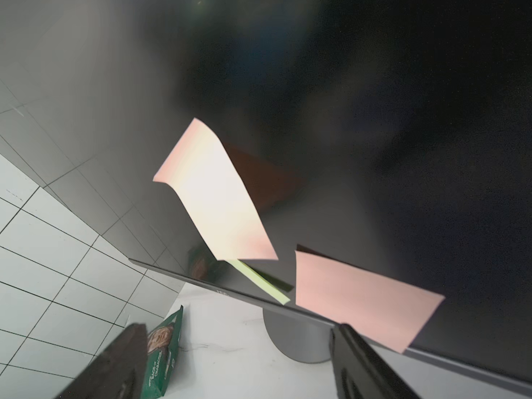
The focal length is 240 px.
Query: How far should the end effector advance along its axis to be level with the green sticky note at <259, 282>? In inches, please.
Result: The approach depth from the fingertips to the green sticky note at <259, 282> is about 4.3 inches.
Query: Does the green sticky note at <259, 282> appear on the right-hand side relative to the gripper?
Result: yes
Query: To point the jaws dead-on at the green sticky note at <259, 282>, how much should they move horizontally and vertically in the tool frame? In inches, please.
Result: To center the green sticky note at <259, 282> on the tool axis, the gripper moves 0.7 inches right and 3.2 inches down.
